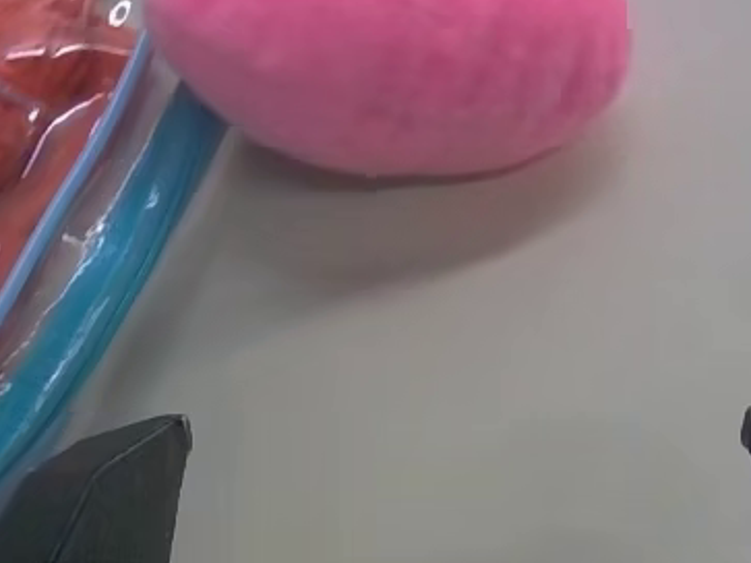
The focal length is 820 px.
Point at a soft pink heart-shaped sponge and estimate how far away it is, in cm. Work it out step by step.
Position in the image: (383, 27)
Edge pixels: (152, 28), (627, 28)
Size in the image = 627 − 152 = 475 px
Physical size ≈ 9.0 cm
Distance = focal length × physical size ÷ size in the image = 820 × 9.0 ÷ 475 = 15.5 cm
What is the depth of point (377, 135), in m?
0.165
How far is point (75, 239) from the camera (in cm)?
15.7
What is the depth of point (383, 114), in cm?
15.9
